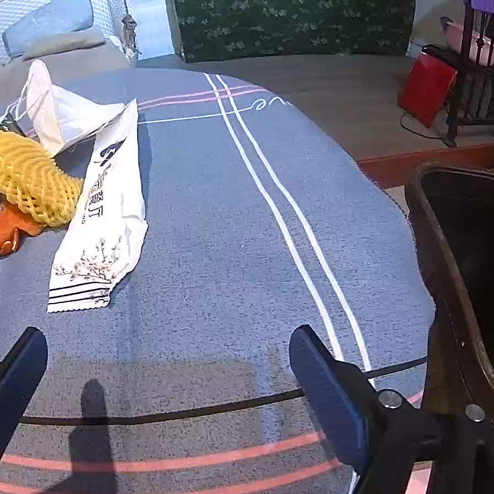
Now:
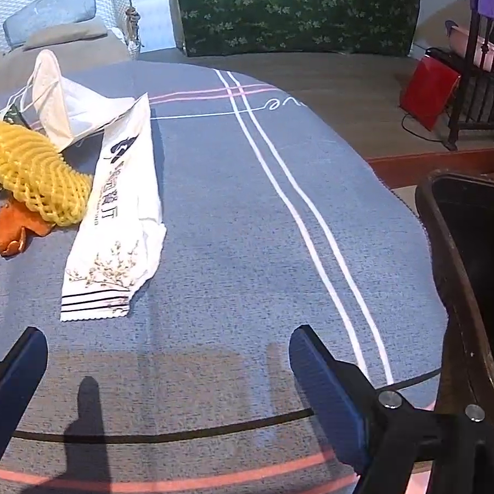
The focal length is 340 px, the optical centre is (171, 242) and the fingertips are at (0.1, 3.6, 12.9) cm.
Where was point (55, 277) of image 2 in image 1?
[45, 273]
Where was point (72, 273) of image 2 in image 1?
[59, 268]
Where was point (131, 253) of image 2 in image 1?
[114, 248]
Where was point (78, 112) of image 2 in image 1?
[70, 119]
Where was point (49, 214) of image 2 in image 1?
[40, 215]
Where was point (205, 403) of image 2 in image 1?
[178, 387]
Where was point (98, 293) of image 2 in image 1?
[82, 285]
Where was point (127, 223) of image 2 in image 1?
[111, 220]
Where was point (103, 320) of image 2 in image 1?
[86, 310]
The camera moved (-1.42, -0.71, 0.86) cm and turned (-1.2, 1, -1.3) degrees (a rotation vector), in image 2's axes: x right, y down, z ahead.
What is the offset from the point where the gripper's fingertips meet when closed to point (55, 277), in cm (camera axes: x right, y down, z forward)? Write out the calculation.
In image 1: (45, 273)
Lens distortion: too large to triangulate
Estimated depth: about 19.0 cm
Right of the camera: about -6.8 cm
Down from the camera: about 2.1 cm
From the fingertips = (right, down, depth) - fingertips = (-6.8, 2.1, 19.0) - (0.1, 3.6, 12.9) = (-6.9, -1.5, 6.1) cm
Between the fingers? no
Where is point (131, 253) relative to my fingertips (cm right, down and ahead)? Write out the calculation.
In image 1: (114, 248)
Lens distortion: small
With the camera's turn undone = (114, 248) rotated by (1.2, -1, 1.3) degrees = (108, 240)
Shift in x = 108 - 131 = -23 px
Pixels from centre = 108 - 171 = -63 px
Depth = (focal length * move right - pixels from centre * move ahead) / shift = (340 * (-1.42) - (-63) * 0.86) / (-23) = (-482.8 - (-54.18)) / (-23) = -428.62 / (-23) = 18.6 cm
Right of the camera = (x - centre x) * depth / focal length = (131 - 171) * 18.6 / 340 = -2.2 cm
Down from the camera = (y - centre y) * depth / focal length = (253 - 242) * 18.6 / 340 = 0.6 cm
From the fingertips = (right, down, depth) - fingertips = (-2.2, 0.6, 18.6) - (0.1, 3.6, 12.9) = (-2.3, -3.0, 5.7) cm
Between the fingers? no
